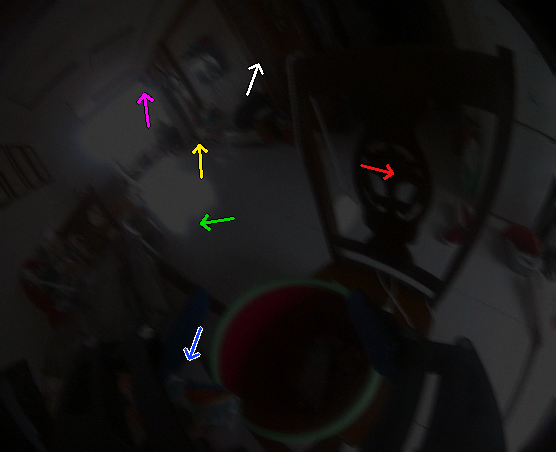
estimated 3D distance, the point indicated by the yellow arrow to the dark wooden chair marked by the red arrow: 431 cm
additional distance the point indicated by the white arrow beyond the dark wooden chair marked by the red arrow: 142 cm
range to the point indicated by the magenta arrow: 343 cm
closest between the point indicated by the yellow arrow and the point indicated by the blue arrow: the point indicated by the blue arrow
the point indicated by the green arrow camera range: 189 cm
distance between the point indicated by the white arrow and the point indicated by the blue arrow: 251 cm
